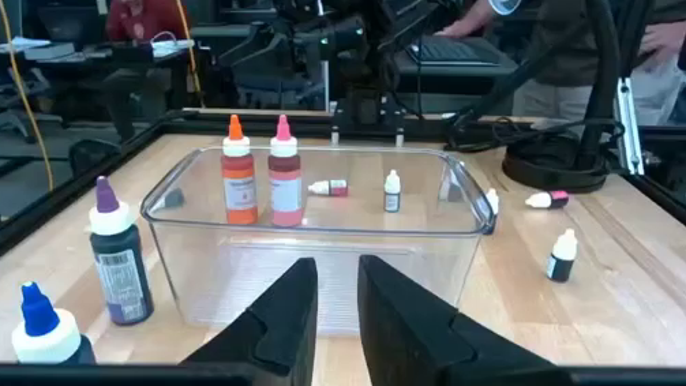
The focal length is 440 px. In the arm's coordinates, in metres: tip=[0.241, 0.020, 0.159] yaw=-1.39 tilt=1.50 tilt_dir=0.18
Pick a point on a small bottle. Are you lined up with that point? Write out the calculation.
Small bottle: at (236, 161)
Spot straight below the gripper: below the picture
Error right in the picture ≈ -0.076 m
Error up in the picture ≈ 0.345 m
Picture right, in the arm's axes = (cos(yaw), sin(yaw)) = (cos(-1.39), sin(-1.39)) = (0.180, -0.984)
Picture up, in the arm's axes = (-sin(yaw), cos(yaw)) = (0.984, 0.180)
Move = error right × picture right + error up × picture up = -0.076 × (0.180, -0.984) + 0.345 × (0.984, 0.180) = (0.326, 0.137) m
New position = tip + move = (0.241, 0.020) + (0.326, 0.137) = (0.567, 0.157) m
Distance to move = √(0.326² + 0.137²) = 0.354 m
Lined up (within 0.02 m)? 0.354 ≥ 0.02, so no
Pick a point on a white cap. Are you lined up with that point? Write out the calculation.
White cap: at (566, 243)
Spot straight below the gripper: below the picture
Error right in the picture ≈ 0.226 m
Error up in the picture ≈ 0.248 m
Picture right, in the arm's axes = (cos(yaw), sin(yaw)) = (cos(-1.39), sin(-1.39)) = (0.180, -0.984)
Picture up, in the arm's axes = (-sin(yaw), cos(yaw)) = (0.984, 0.180)
Move = error right × picture right + error up × picture up = 0.226 × (0.180, -0.984) + 0.248 × (0.984, 0.180) = (0.285, -0.178) m
New position = tip + move = (0.241, 0.020) + (0.285, -0.178) = (0.526, -0.158) m
Distance to move = √(0.285² + (-0.178)²) = 0.336 m
Lined up (within 0.02 m)? 0.336 ≥ 0.02, so no
